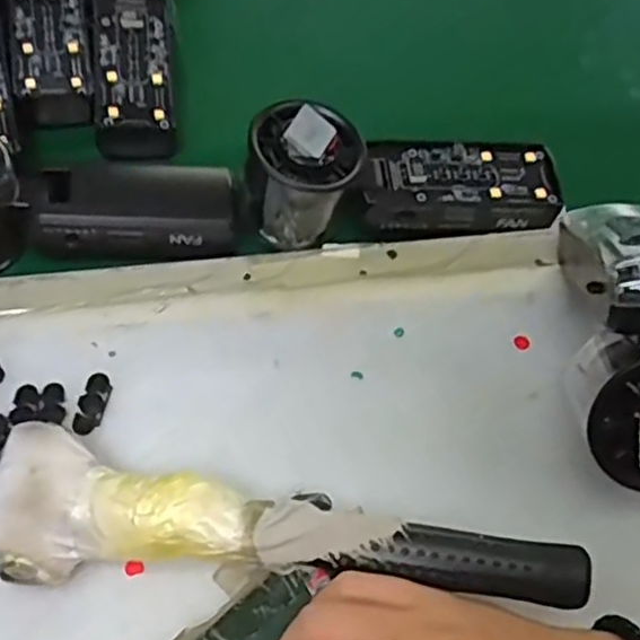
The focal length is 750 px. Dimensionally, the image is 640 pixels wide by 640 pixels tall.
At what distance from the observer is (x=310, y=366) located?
354 mm

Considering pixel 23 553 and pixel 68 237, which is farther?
pixel 68 237

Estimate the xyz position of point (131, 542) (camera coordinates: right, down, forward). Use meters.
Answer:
(-0.070, 0.083, 0.269)

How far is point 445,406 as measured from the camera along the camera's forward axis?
35.2 centimetres

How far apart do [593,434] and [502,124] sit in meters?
0.786

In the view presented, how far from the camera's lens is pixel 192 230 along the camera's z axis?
38.4 centimetres

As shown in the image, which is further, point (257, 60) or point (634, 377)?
point (257, 60)

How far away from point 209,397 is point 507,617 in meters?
0.157

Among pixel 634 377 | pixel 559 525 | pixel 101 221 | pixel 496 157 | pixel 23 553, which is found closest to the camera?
pixel 23 553

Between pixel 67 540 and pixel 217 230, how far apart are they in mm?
175

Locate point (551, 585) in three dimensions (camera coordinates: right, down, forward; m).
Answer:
(0.081, 0.094, 0.262)

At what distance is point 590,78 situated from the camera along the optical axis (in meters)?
0.928

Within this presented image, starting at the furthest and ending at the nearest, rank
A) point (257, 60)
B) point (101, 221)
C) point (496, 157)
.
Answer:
point (257, 60), point (496, 157), point (101, 221)

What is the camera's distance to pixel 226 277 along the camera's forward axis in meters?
0.386

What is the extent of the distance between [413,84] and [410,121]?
0.160ft

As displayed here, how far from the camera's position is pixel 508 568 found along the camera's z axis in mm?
263

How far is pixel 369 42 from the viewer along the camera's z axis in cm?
101.5

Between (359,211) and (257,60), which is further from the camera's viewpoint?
(257,60)

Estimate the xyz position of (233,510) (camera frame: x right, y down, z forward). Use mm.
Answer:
(-32, 71, 272)

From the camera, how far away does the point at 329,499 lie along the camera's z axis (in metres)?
0.320

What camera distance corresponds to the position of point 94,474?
0.283 meters

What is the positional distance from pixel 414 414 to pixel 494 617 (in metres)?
0.113

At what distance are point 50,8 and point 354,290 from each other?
25.0 centimetres
